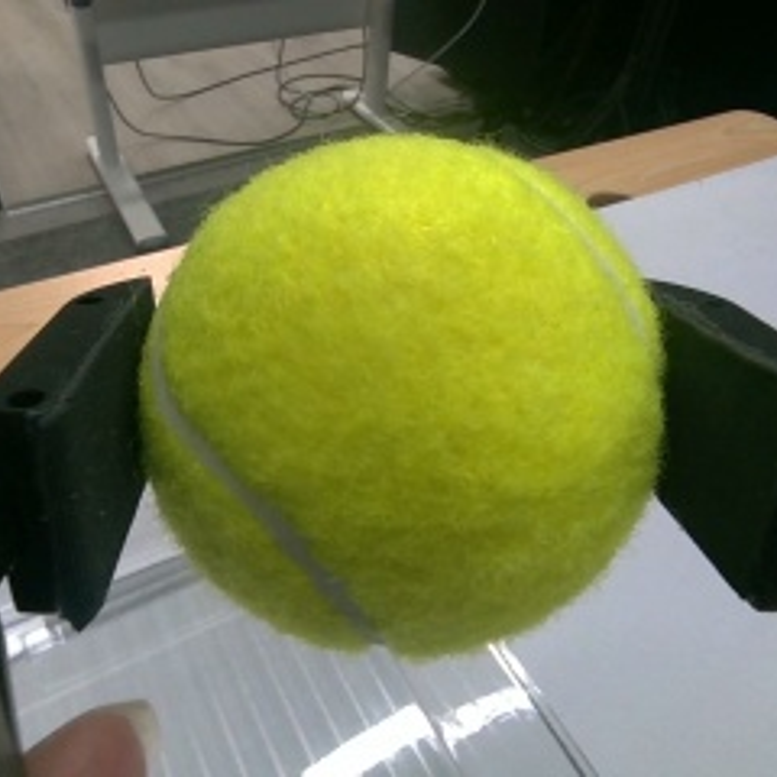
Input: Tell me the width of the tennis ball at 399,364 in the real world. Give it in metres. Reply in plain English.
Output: The tennis ball at 399,364 has a width of 0.068 metres.
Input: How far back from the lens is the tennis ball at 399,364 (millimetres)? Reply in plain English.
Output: The tennis ball at 399,364 appears at a camera distance of 80 millimetres.
